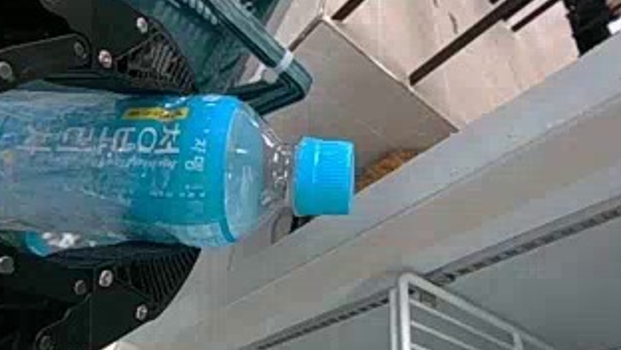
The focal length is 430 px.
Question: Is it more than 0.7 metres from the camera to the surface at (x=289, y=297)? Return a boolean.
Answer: False

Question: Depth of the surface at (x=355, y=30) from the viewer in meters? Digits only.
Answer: 1.069

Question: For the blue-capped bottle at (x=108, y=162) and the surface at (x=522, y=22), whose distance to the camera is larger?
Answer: surface at (x=522, y=22)

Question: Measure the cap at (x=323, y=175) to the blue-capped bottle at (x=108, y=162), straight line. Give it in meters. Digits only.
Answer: 0.086

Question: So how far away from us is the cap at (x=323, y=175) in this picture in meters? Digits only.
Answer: 0.185

